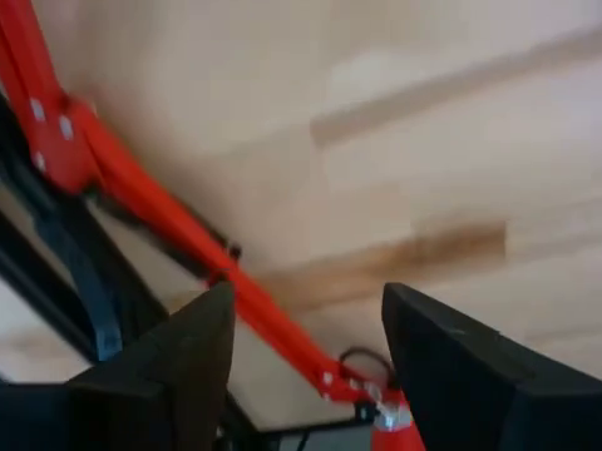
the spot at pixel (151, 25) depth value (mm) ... 171
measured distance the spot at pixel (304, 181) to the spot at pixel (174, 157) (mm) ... 70
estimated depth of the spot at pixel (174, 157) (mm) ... 211
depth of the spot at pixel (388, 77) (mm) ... 188
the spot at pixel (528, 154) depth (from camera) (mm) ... 221
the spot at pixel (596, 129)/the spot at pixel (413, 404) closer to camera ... spot at pixel (413, 404)
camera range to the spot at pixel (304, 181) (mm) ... 221
